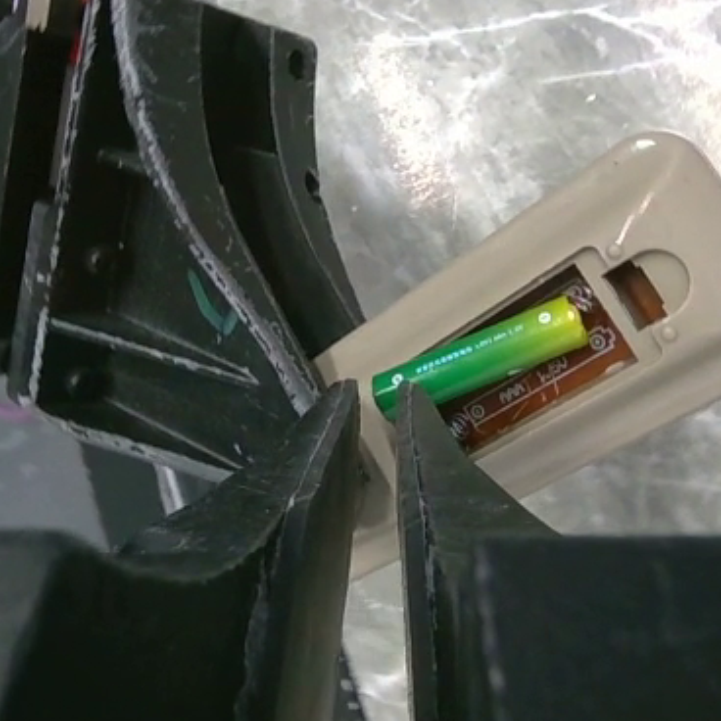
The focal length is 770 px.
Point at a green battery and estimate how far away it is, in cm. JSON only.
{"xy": [475, 351], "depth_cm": 14.7}
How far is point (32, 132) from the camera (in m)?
0.169
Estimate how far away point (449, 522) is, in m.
0.082
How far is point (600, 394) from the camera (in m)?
0.140
